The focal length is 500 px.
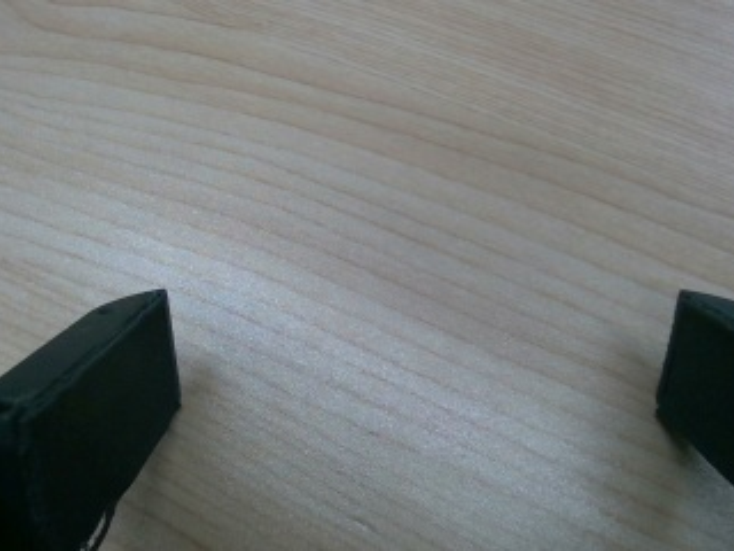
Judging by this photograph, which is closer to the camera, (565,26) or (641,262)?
(641,262)

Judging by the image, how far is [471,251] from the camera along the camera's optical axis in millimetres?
111

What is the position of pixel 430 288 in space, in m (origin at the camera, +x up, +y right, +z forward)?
(-0.003, 0.014, 0.107)

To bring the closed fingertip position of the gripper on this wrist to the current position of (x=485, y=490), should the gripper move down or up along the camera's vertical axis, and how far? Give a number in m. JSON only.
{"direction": "down", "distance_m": 0.030}

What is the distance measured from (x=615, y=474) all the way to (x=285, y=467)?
6.1 centimetres

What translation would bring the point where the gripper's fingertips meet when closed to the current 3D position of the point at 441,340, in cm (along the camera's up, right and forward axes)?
(-0.5, 0.5, -1.0)

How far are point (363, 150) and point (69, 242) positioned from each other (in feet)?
0.23

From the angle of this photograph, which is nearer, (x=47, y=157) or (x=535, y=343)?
(x=535, y=343)

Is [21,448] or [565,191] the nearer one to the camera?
[21,448]

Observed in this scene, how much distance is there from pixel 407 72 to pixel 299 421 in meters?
0.10

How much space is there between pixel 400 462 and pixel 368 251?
0.04 metres

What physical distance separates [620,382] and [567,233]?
35 mm

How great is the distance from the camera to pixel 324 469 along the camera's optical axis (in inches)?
3.60

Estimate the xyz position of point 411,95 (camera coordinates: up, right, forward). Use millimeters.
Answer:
(48, 12, 132)

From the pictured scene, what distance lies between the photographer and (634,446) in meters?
0.09

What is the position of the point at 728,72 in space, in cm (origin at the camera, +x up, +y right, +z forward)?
(5.6, 9.9, 13.5)

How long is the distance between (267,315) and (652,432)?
0.08m

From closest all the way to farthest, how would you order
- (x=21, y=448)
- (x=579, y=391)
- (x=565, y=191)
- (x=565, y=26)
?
(x=21, y=448) → (x=579, y=391) → (x=565, y=191) → (x=565, y=26)

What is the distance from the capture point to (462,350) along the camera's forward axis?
0.10 metres

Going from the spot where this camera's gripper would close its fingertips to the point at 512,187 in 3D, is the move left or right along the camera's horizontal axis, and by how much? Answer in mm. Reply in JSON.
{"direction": "right", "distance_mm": 25}

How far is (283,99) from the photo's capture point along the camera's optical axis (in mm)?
132

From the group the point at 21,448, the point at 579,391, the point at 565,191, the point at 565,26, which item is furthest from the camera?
the point at 565,26

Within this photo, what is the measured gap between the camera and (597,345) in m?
0.10

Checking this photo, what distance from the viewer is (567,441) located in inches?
3.65

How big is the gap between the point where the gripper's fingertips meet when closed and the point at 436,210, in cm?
2.5

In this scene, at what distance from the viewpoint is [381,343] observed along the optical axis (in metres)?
0.10

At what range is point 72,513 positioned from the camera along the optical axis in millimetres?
60
